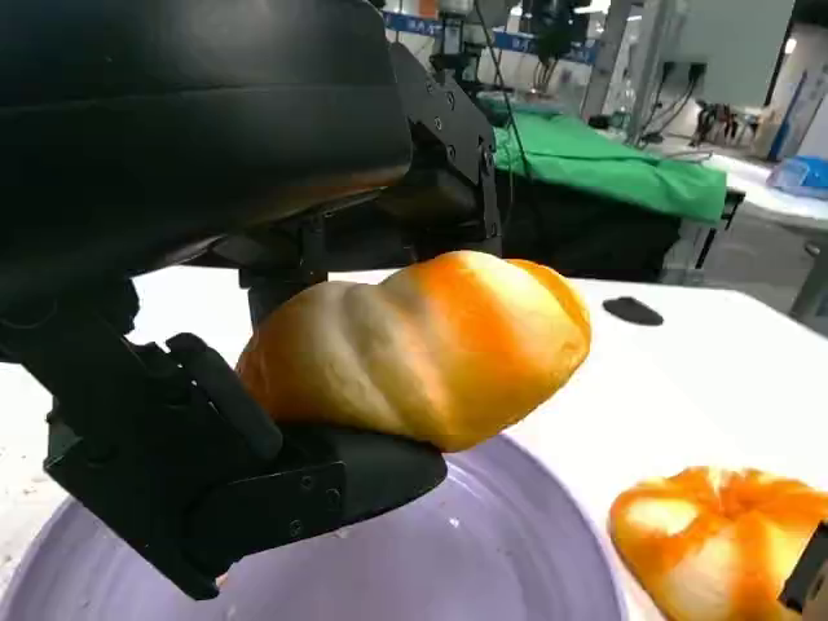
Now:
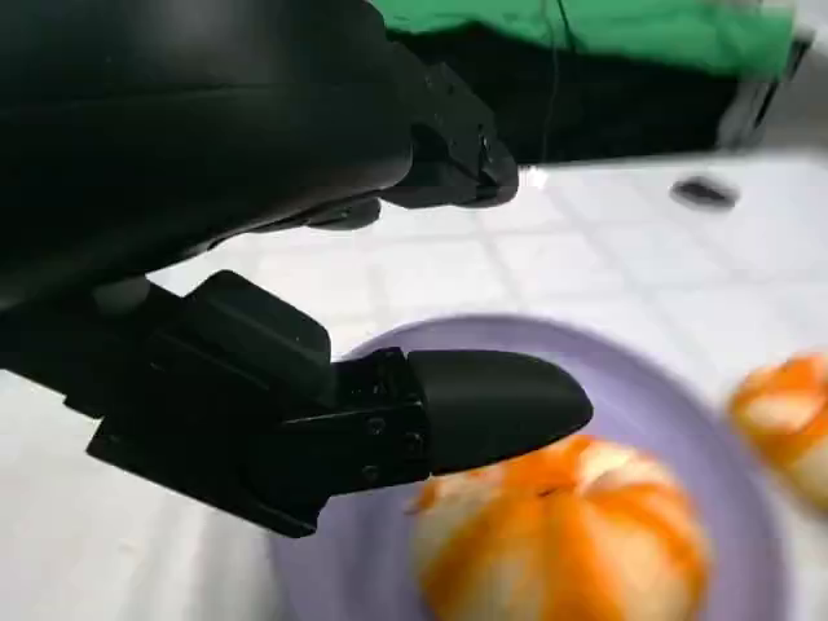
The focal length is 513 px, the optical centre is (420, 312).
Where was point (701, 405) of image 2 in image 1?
[573, 499]
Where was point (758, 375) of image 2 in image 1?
[646, 479]
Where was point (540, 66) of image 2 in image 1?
[498, 187]
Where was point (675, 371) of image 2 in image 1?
[567, 471]
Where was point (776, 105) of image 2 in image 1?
[716, 251]
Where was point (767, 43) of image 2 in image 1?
[704, 195]
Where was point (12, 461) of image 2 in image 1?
out of view
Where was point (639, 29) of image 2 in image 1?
[590, 167]
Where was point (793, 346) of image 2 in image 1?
[696, 459]
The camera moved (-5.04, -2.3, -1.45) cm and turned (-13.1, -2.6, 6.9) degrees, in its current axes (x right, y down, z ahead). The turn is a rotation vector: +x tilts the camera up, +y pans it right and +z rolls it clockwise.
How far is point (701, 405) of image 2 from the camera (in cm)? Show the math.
Same point in image 1: (573, 499)
Lens distortion: small
With the camera's turn undone = (573, 499) rotated by (13.1, 2.6, -6.9) degrees = (604, 356)
Disparity in x = 604 - 701 = -97 px
Pixels from centre = 604 - 420 = 184 px
Depth = (focal length * move right - pixels from centre * move ahead) / disparity = (513 * (-5.04) - 184 * (-1.45)) / (-97) = (-2585.52 - (-266.8)) / (-97) = -2318.72 / (-97) = 23.9 cm
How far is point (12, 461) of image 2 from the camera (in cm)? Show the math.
Same point in image 1: out of view, so can't triangulate
Depth: about 23.9 cm
